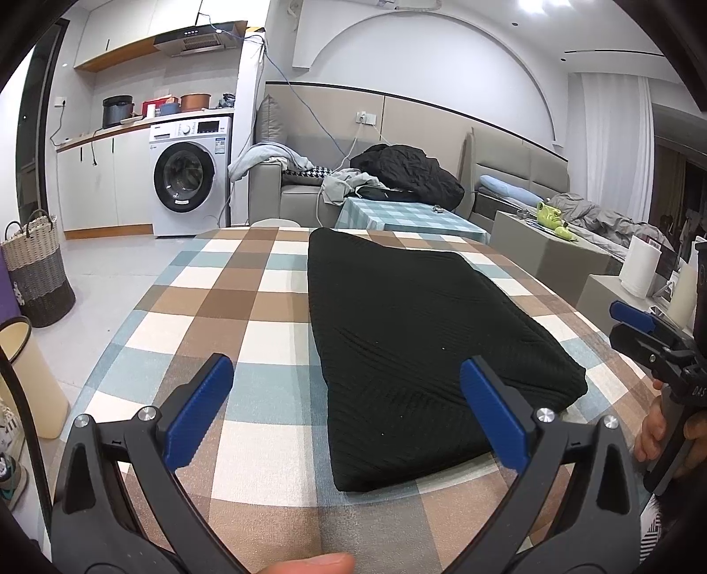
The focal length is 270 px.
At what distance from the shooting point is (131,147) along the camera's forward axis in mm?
1544

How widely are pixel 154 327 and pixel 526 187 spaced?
3.832 m

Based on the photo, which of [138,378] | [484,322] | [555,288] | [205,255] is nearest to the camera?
[138,378]

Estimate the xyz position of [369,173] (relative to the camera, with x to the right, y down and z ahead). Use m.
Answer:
(0.164, -0.730, 1.787)

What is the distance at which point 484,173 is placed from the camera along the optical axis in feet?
9.073

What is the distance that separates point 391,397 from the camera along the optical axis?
206 millimetres

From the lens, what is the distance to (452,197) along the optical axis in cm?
181.8

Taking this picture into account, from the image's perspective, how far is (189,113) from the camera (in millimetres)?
1499

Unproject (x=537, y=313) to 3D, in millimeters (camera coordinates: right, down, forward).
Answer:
(335, 62, 390)

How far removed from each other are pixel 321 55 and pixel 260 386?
2.970 metres

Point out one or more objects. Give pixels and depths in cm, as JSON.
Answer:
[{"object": "folded black knit garment", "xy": [423, 340], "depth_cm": 27.7}, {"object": "table", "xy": [248, 305], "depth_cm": 32.7}]

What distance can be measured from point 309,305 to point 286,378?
10.5 cm

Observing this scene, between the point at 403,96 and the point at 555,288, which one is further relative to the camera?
the point at 403,96

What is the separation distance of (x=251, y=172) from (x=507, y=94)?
3.270 m

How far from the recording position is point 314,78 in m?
2.157

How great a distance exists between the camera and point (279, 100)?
2.141m

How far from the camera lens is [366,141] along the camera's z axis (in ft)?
8.283

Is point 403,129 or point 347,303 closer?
point 347,303
